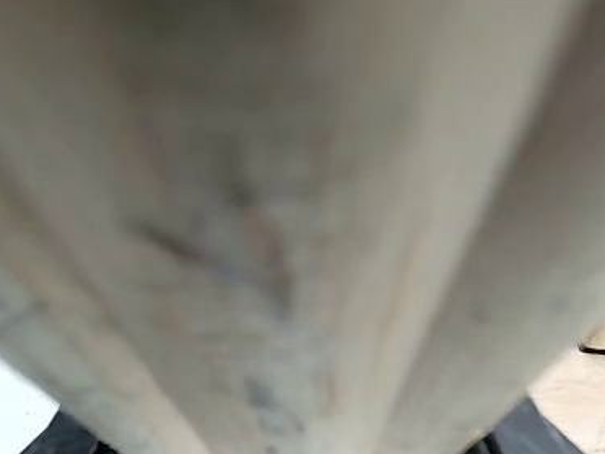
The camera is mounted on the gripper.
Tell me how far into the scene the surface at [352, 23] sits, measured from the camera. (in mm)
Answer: It's 33mm away.
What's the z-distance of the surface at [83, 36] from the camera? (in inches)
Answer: Approximately 1.3in.
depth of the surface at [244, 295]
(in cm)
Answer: That's 4.5cm.
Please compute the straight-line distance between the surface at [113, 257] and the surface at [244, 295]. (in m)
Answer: I get 0.012m.
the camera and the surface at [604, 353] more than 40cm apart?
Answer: no
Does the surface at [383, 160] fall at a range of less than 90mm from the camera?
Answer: yes
